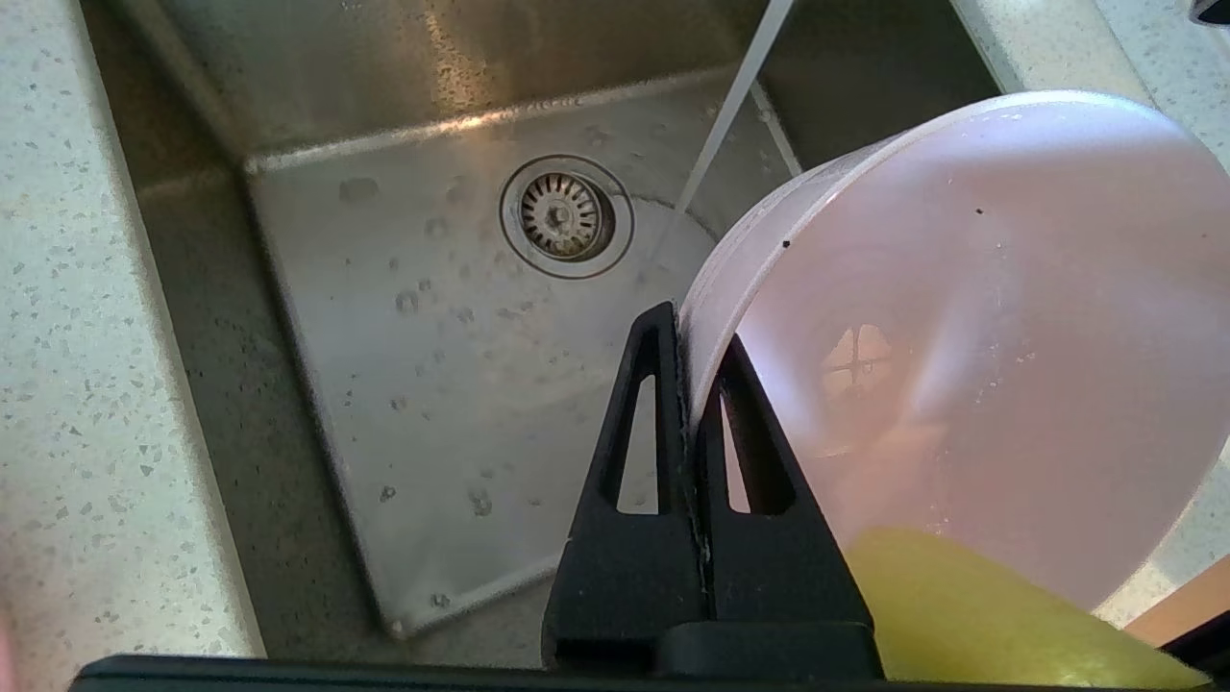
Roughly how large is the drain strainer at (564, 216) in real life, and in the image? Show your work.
True size ≈ 11.5 cm
Edge pixels: (501, 216), (631, 216)
Size in pixels = 631 - 501 = 130 px
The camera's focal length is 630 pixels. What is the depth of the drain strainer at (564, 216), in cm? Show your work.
Distance from the camera = focal length · true size / size in pixels = 630 · 11.5 / 130 = 55.7 cm
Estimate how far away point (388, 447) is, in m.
0.46
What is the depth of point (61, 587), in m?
0.21
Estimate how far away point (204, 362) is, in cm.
26.9
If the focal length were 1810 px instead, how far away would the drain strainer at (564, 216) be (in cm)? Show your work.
Distance from the camera = focal length · true size / size in pixels = 1810 · 11.5 / 130 = 160.1 cm
